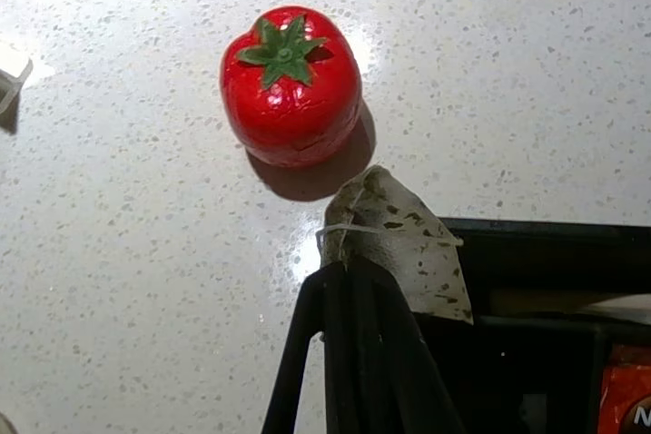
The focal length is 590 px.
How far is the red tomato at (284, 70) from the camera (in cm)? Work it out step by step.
True span: about 7.5 cm
Edges: (262, 15), (320, 161)
Apparent span = sqrt((320 - 262)^2 + (161 - 15)^2) = 157 px
Distance = focal length * true span / apparent span = 590 * 7.5 / 157 = 28.2 cm
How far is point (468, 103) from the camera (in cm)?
33.1
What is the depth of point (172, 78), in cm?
35.6
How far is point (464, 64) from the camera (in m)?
0.33
